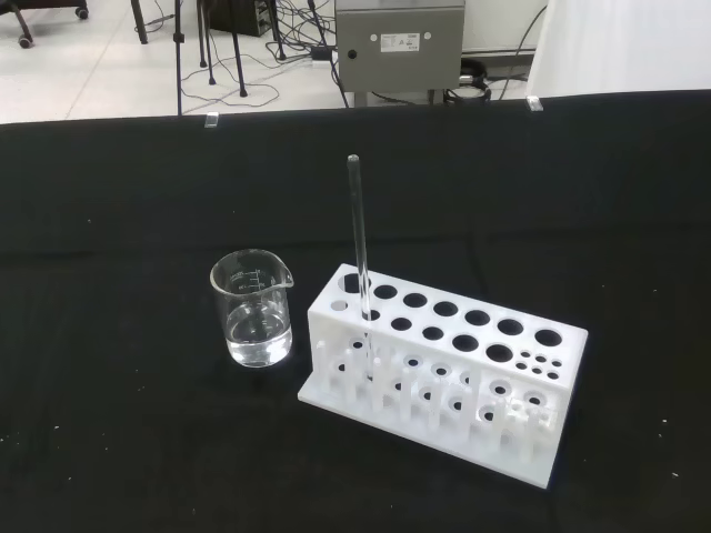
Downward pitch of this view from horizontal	40°
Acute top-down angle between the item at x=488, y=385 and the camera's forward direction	63°
